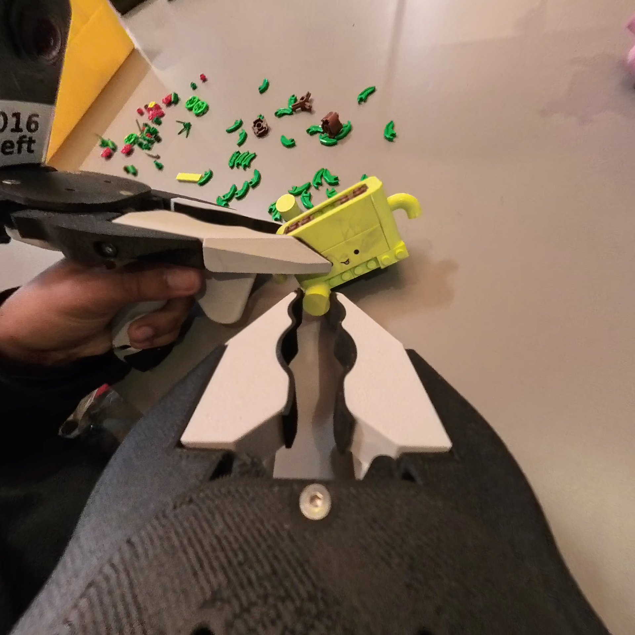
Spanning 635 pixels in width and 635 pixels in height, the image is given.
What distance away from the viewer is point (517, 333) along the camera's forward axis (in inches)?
5.58

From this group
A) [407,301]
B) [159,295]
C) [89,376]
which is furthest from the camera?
[89,376]

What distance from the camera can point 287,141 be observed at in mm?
239

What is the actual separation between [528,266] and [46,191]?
0.24 metres

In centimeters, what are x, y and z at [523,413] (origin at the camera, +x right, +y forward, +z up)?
(10.1, 13.1, -4.7)

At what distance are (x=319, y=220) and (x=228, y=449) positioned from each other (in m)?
0.11

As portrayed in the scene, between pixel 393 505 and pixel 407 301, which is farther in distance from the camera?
pixel 407 301

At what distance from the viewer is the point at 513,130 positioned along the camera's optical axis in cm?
17.9

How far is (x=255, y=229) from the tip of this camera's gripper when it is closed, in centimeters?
6.2

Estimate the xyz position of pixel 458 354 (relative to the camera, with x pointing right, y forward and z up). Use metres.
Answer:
(0.078, 0.147, -0.020)

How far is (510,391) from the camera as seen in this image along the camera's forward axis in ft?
0.44

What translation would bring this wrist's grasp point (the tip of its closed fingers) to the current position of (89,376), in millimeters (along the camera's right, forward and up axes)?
(-164, 39, -57)

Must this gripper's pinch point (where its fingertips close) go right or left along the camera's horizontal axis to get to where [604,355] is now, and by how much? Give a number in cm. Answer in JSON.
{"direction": "right", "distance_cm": 13.8}

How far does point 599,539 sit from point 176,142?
44.0cm

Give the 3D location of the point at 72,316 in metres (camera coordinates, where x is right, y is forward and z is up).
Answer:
(-0.131, 0.142, 0.000)

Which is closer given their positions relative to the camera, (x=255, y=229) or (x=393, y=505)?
(x=393, y=505)

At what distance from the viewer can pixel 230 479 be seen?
0.06 m

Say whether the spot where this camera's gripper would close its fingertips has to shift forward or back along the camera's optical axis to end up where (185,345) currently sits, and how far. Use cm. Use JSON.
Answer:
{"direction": "forward", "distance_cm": 5.3}

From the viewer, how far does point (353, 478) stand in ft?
0.47

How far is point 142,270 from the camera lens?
0.429 feet

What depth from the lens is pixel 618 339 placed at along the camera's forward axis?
0.13 m

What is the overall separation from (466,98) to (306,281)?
7.48 inches

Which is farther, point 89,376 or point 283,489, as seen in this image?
point 89,376

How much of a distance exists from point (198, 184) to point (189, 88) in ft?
0.56

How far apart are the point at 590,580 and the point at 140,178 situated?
1.459ft

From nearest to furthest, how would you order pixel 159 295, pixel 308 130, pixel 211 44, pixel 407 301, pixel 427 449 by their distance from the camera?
pixel 427 449 → pixel 159 295 → pixel 407 301 → pixel 308 130 → pixel 211 44

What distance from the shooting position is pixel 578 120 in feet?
0.55
